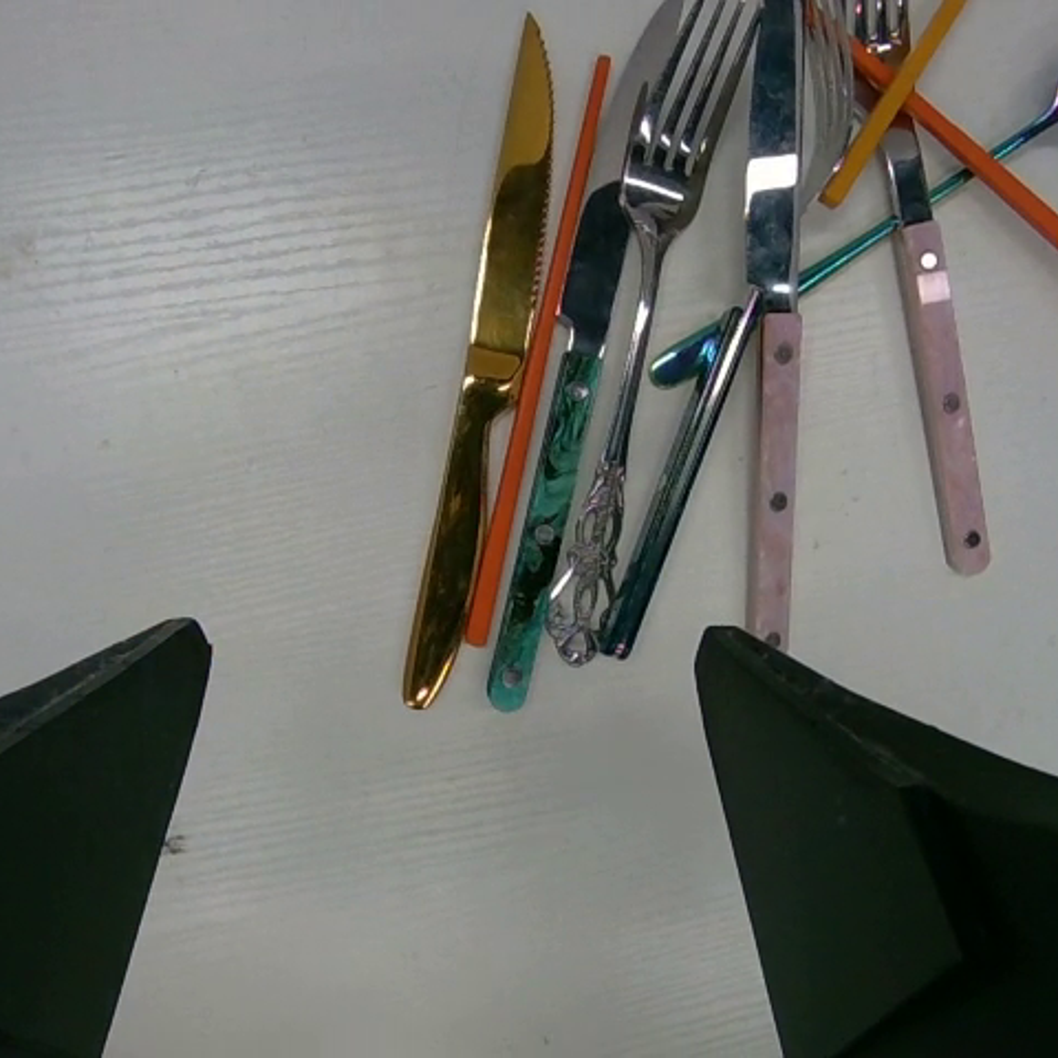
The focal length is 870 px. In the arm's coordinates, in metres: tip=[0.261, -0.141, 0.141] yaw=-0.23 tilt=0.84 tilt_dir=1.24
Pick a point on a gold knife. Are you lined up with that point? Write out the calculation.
Gold knife: pixel (481, 422)
Where the gripper would land if lowered straight down: (422, 575)
Offset right in the picture ≈ 0.018 m
Offset up in the picture ≈ 0.048 m
Picture right, in the arm's axes = (cos(yaw), sin(yaw)) = (cos(-0.23), sin(-0.23)) = (0.974, -0.228)
Picture up, in the arm's axes = (-sin(yaw), cos(yaw)) = (0.228, 0.974)
Move = offset right · picture right + offset up · picture up = 0.018 · (0.974, -0.228) + 0.048 · (0.228, 0.974) = (0.028, 0.043) m
Goal = tip + move = (0.261, -0.141) + (0.028, 0.043) = (0.289, -0.098) m
Distance to move = √(0.028² + 0.043²) = 0.051 m
Lined up (within 0.02 m)? 0.051 ≥ 0.02, so no
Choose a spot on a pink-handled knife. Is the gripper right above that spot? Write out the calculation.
Pink-handled knife: pixel (772, 463)
Where the gripper would land if lowered straight down: (422, 575)
Offset right in the picture ≈ 0.108 m
Offset up in the picture ≈ 0.037 m
Picture right, in the arm's axes = (cos(yaw), sin(yaw)) = (cos(-0.23), sin(-0.23)) = (0.974, -0.228)
Picture up, in the arm's axes = (-sin(yaw), cos(yaw)) = (0.228, 0.974)
Move = offset right · picture right + offset up · picture up = 0.108 · (0.974, -0.228) + 0.037 · (0.228, 0.974) = (0.114, 0.011) m
Goal = tip + move = (0.261, -0.141) + (0.114, 0.011) = (0.375, -0.130) m
Distance to move = √(0.114² + 0.011²) = 0.115 m
Lined up (within 0.02 m)? 0.115 ≥ 0.02, so no
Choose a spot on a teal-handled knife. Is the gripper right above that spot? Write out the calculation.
Teal-handled knife: pixel (558, 497)
Where the gripper would land if lowered straight down: (422, 575)
Offset right in the picture ≈ 0.042 m
Offset up in the picture ≈ 0.025 m
Picture right, in the arm's axes = (cos(yaw), sin(yaw)) = (cos(-0.23), sin(-0.23)) = (0.974, -0.228)
Picture up, in the arm's axes = (-sin(yaw), cos(yaw)) = (0.228, 0.974)
Move = offset right · picture right + offset up · picture up = 0.042 · (0.974, -0.228) + 0.025 · (0.228, 0.974) = (0.047, 0.015) m
Goal = tip + move = (0.261, -0.141) + (0.047, 0.015) = (0.308, -0.126) m
Distance to move = √(0.047² + 0.015²) = 0.049 m
Lined up (within 0.02 m)? 0.049 ≥ 0.02, so no
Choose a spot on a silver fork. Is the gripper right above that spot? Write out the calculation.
Silver fork: pixel (644, 311)
Where the gripper would land if lowered straight down: (422, 575)
Offset right in the picture ≈ 0.069 m
Offset up in the picture ≈ 0.084 m
Picture right, in the arm's axes = (cos(yaw), sin(yaw)) = (cos(-0.23), sin(-0.23)) = (0.974, -0.228)
Picture up, in the arm's axes = (-sin(yaw), cos(yaw)) = (0.228, 0.974)
Move = offset right · picture right + offset up · picture up = 0.069 · (0.974, -0.228) + 0.084 · (0.228, 0.974) = (0.086, 0.066) m
Goal = tip + move = (0.261, -0.141) + (0.086, 0.066) = (0.347, -0.075) m
Distance to move = √(0.086² + 0.066²) = 0.108 m
Lined up (within 0.02 m)? 0.108 ≥ 0.02, so no
